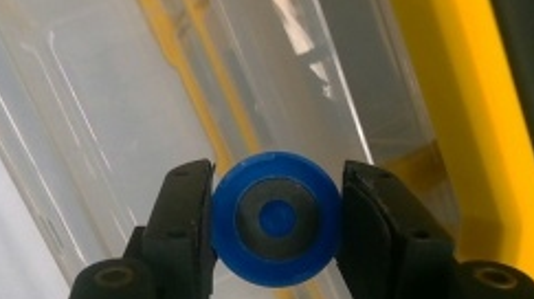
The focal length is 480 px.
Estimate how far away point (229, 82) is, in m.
0.286
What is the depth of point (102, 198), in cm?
39.0
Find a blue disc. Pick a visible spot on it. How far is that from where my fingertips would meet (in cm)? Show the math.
Where the fingertips would meet: at (276, 225), depth ≈ 11.2 cm
Blue disc: at (275, 194), depth ≈ 9.0 cm
Ahead = object depth - fingertip depth = 9.0 - 11.2 = -2.2 cm
Right of the fingertips ≈ -0.2 cm
Down from the fingertips ≈ -0.7 cm
Total distance = sqrt(ahead^2 + right^2 + down^2) = sqrt((-2.2)^2 + (-0.2)^2 + (-0.7)^2) = 2.3 cm
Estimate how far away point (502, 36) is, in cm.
10.2
